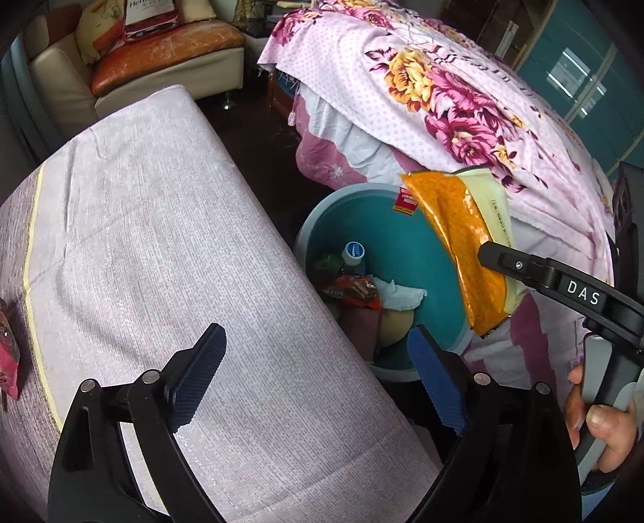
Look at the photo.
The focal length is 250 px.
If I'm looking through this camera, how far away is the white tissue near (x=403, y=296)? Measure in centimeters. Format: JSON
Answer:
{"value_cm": 36.7}
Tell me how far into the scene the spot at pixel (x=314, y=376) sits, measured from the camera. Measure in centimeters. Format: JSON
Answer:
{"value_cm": 14.4}
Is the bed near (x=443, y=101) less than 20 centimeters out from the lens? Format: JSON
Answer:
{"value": false}
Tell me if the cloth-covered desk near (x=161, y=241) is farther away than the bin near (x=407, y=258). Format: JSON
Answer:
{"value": false}
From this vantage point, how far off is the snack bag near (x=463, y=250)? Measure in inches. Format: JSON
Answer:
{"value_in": 6.1}
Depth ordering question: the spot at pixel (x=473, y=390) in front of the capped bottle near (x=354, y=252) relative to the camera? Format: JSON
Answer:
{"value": true}
